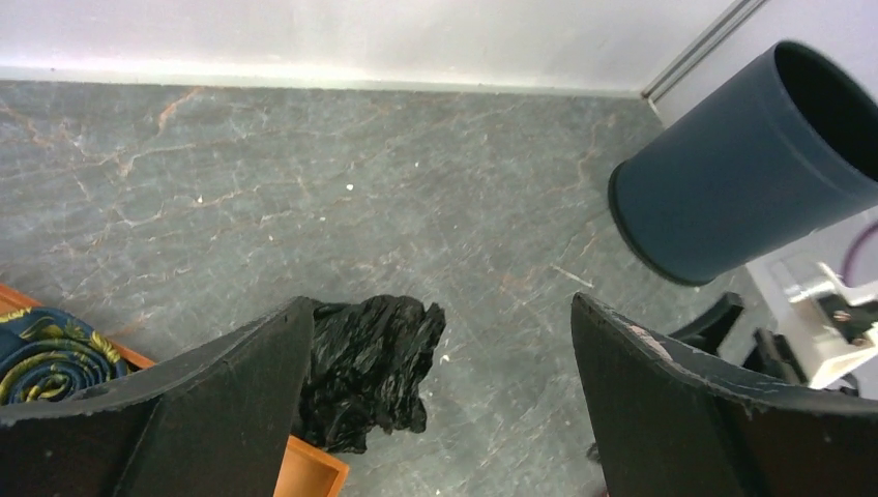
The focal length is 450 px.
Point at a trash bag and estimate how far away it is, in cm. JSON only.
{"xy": [376, 335], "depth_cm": 35.9}
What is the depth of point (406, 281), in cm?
50.0
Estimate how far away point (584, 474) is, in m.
0.480
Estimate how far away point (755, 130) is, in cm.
49.3
